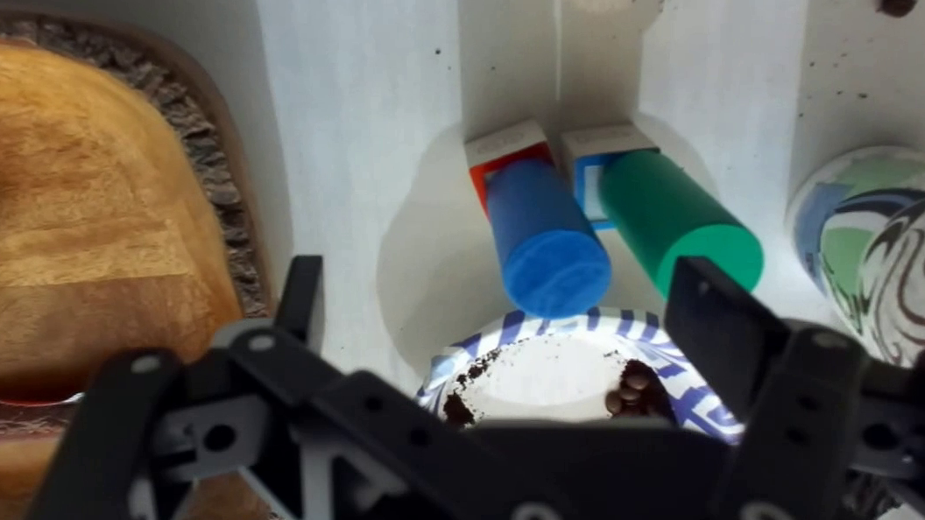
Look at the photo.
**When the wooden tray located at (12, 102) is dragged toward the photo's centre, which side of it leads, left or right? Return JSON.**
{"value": "right"}

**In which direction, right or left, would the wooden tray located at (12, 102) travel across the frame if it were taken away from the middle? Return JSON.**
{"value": "left"}

